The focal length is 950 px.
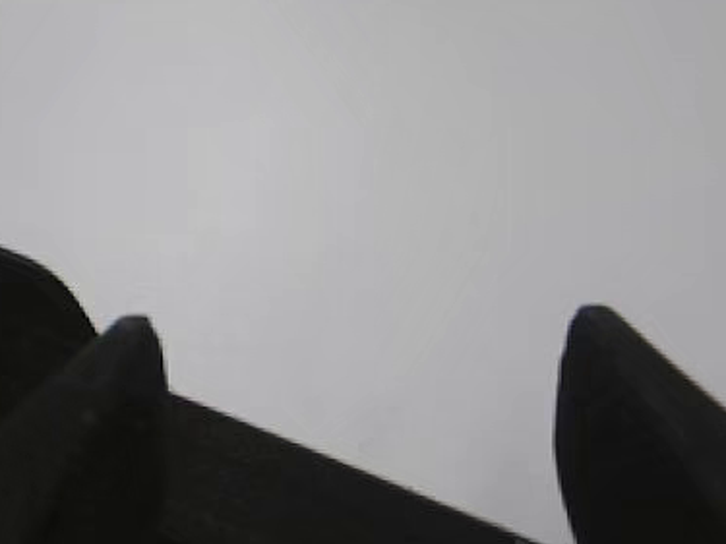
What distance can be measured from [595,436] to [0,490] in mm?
61

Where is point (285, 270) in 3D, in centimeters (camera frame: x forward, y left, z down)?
(33.1, 2.7, -0.1)

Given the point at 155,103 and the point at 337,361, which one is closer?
the point at 337,361

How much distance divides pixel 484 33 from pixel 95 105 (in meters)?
0.15

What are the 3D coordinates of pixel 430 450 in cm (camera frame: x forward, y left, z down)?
(31.5, -2.2, 5.7)

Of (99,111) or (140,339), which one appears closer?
(140,339)

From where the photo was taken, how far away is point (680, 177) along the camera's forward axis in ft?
1.13

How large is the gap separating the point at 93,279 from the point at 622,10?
0.22m

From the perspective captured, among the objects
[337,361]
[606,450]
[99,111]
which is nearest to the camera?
[606,450]

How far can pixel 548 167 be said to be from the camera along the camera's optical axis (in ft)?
1.13

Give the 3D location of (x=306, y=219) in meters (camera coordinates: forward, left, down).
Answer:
(0.337, 0.020, -0.019)

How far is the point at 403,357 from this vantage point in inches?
12.71

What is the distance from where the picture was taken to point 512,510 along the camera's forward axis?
0.31 meters

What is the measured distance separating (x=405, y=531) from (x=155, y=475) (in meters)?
0.92

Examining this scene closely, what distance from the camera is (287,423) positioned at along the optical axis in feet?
1.04

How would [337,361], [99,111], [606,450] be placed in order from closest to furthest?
[606,450] < [337,361] < [99,111]

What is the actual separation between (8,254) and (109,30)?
93mm

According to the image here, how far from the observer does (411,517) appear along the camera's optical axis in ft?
3.28

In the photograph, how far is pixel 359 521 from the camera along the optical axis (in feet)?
3.28

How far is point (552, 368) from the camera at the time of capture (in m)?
0.32

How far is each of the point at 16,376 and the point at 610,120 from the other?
83.3cm

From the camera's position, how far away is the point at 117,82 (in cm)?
35.2

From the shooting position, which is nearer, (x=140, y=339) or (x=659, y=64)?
(x=140, y=339)
